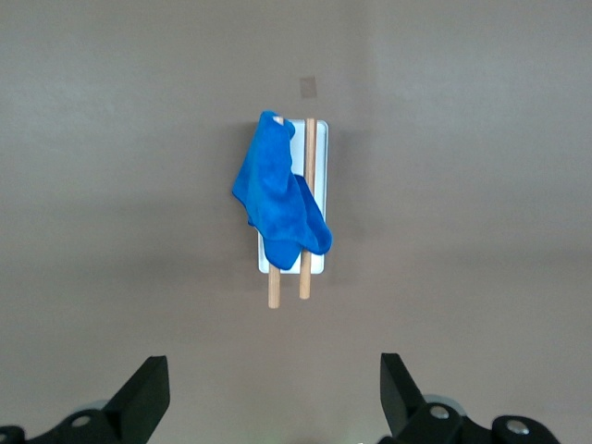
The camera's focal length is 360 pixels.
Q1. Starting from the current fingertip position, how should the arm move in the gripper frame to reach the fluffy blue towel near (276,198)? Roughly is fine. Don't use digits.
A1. Left two centimetres, then up seven centimetres, then forward twenty-six centimetres.

